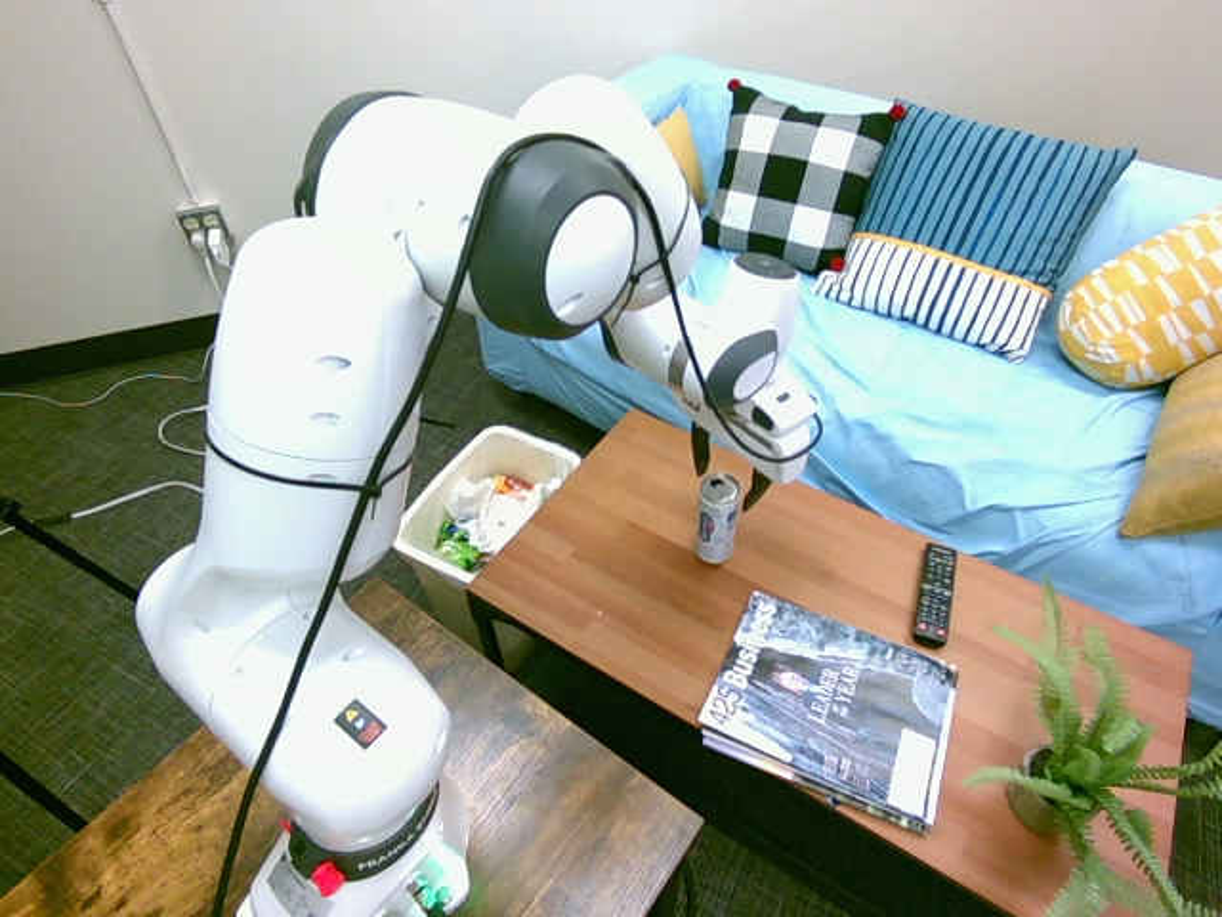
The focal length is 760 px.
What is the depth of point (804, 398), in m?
0.87
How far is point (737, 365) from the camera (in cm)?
75.1
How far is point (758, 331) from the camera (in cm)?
77.0
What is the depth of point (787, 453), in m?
0.87
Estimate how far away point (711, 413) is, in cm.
95.8
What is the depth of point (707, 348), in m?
0.75
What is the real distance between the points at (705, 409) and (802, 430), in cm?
13.7
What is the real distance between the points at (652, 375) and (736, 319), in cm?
10.8
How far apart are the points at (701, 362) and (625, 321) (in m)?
0.10
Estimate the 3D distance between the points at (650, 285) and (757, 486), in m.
0.45
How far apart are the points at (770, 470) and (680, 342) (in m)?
0.23
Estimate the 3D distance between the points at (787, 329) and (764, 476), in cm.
20.3
